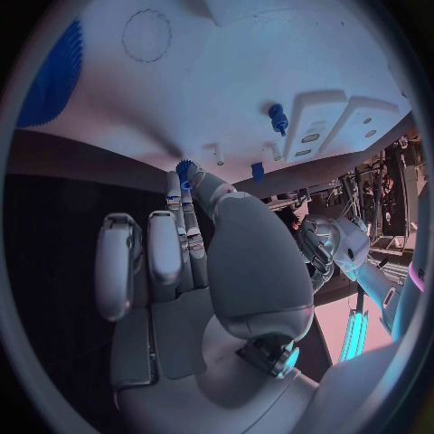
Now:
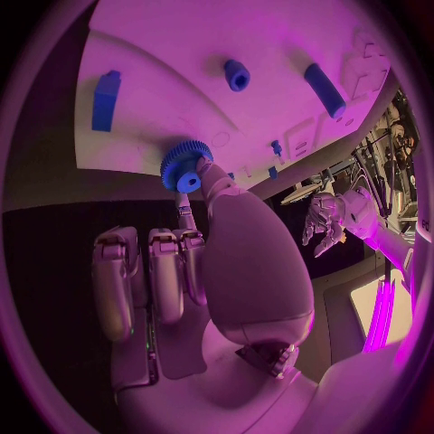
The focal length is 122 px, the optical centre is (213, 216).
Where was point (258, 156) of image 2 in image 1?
[240, 131]
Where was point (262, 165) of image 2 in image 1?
[244, 154]
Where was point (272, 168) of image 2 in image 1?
[258, 165]
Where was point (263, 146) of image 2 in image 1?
[255, 107]
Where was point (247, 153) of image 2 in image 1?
[221, 111]
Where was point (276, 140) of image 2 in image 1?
[280, 106]
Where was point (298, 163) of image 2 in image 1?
[290, 169]
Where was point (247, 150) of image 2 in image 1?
[221, 103]
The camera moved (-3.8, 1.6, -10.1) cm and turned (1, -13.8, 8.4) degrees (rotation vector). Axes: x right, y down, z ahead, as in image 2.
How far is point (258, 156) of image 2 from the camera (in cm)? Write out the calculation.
Same point in image 1: (240, 131)
Lens distortion: too large to triangulate
Estimated depth ≈ 20.3 cm
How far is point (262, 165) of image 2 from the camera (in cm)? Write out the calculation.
Same point in image 1: (244, 154)
Lens distortion: too large to triangulate
Estimated depth ≈ 24.3 cm
